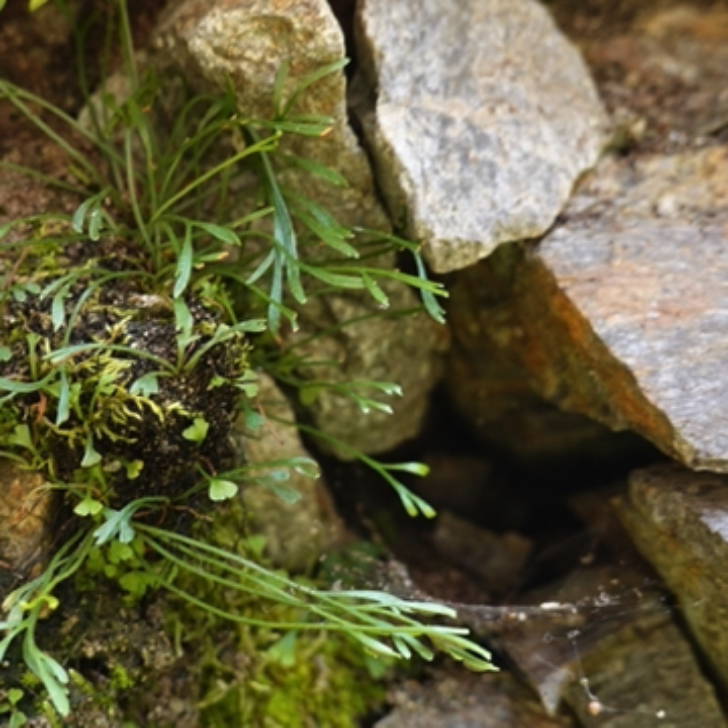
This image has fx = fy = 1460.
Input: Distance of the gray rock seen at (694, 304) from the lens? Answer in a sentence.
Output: Looking through the camera, the gray rock seen at (694, 304) is about 34.3 centimeters away.
